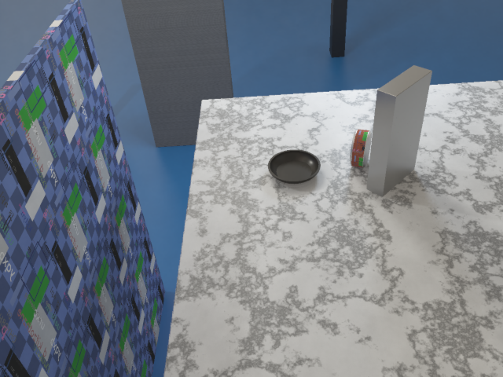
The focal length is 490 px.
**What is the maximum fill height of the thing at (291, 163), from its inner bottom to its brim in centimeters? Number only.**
2

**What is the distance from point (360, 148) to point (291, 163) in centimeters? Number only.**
17

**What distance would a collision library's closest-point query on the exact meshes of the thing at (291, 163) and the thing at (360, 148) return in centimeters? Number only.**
7

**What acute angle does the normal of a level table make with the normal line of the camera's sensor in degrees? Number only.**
50

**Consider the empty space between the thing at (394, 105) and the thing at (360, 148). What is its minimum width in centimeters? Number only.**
3

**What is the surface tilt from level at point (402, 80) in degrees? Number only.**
0

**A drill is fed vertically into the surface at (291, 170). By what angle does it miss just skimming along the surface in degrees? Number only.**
90

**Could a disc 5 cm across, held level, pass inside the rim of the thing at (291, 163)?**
Yes.

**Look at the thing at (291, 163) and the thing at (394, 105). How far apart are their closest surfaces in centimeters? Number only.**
11

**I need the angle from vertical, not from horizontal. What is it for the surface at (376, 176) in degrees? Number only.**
0

